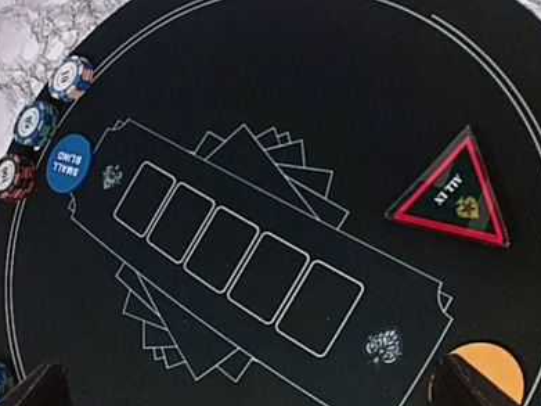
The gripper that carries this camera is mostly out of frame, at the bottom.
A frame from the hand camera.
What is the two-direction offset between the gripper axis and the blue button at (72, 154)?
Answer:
Left: 13.7 centimetres, down: 7.3 centimetres
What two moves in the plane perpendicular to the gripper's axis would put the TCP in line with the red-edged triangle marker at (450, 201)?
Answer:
Right: 10.6 centimetres, down: 4.0 centimetres
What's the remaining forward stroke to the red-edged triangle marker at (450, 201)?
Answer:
13.7 centimetres
